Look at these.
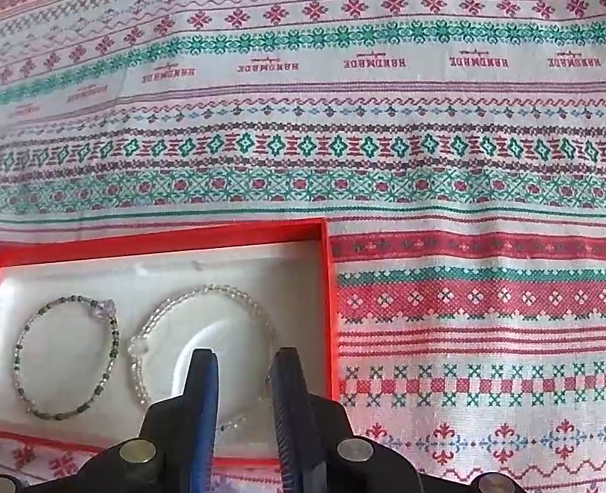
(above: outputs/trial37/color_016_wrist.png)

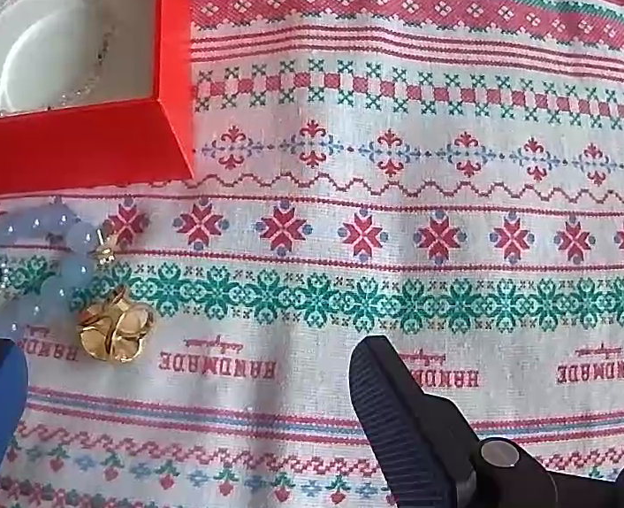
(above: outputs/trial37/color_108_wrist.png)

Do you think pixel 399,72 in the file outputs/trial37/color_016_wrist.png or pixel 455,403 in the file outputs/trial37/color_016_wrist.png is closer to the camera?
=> I'd say pixel 455,403 in the file outputs/trial37/color_016_wrist.png.
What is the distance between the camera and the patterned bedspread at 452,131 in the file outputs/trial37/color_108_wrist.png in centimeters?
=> About 20.1 cm.
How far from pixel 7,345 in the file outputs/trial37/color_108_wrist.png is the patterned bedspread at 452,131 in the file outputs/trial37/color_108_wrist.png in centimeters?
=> Roughly 16.9 cm.
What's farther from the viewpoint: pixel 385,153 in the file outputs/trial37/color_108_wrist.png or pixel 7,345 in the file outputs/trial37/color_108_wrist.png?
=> Pixel 385,153 in the file outputs/trial37/color_108_wrist.png.
